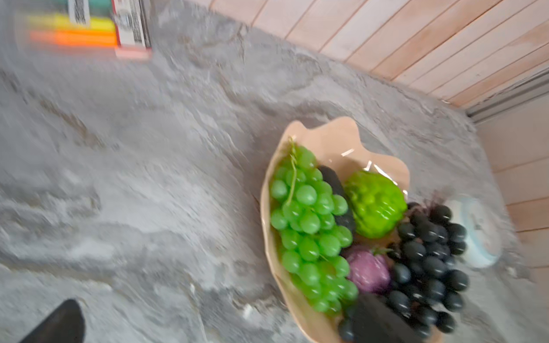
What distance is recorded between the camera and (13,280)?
7.65 inches

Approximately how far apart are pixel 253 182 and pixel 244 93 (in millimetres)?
117

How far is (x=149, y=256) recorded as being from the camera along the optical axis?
25.9 centimetres

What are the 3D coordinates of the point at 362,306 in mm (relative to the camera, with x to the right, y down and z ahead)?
(25, 37, 99)

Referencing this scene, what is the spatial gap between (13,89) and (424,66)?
67.0 centimetres

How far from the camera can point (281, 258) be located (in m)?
0.30

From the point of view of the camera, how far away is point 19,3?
23.7 cm

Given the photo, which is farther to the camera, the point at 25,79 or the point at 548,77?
the point at 548,77

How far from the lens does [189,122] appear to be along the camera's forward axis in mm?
324

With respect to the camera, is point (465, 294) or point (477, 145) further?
point (477, 145)

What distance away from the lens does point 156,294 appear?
0.25 metres

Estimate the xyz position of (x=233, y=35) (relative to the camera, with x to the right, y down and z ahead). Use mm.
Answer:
(-61, -186, 411)

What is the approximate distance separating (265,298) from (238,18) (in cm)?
36.8

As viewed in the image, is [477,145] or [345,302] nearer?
[345,302]

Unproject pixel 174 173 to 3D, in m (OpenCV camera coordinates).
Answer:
(-0.106, 0.002, 0.295)

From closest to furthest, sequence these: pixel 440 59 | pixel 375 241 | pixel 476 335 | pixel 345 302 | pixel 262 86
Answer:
pixel 345 302 → pixel 375 241 → pixel 262 86 → pixel 476 335 → pixel 440 59

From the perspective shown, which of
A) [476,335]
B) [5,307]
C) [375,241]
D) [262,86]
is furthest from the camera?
[476,335]

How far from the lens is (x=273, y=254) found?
0.29m

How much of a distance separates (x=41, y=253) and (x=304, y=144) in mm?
278

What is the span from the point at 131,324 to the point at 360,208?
0.24 metres

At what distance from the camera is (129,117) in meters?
0.28

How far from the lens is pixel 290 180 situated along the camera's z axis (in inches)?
11.52

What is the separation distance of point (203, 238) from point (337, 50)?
410mm
